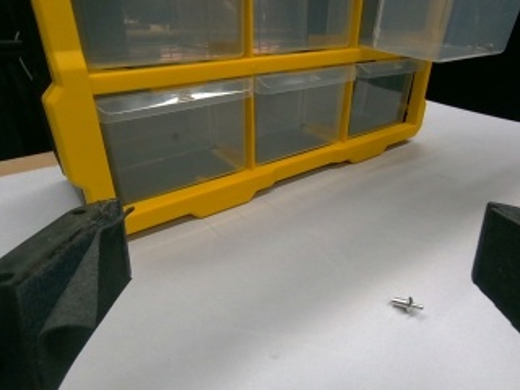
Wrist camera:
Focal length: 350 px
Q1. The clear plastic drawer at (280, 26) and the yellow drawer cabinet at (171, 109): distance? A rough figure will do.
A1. 11 centimetres

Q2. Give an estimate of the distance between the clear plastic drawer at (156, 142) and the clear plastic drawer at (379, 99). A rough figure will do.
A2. 26 centimetres

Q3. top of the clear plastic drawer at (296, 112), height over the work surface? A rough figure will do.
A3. 10 centimetres

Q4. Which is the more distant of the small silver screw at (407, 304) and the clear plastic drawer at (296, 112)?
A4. the clear plastic drawer

